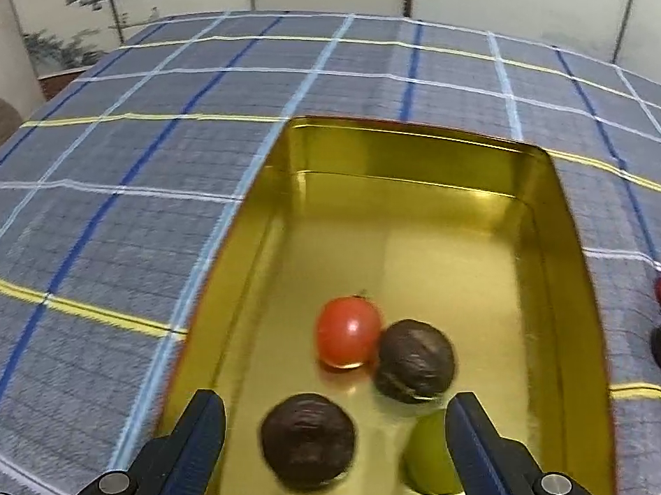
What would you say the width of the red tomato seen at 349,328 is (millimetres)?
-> 29 mm
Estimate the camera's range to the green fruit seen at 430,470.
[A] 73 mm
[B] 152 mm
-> [B]
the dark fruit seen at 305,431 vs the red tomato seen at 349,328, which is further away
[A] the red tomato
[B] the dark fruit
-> [A]
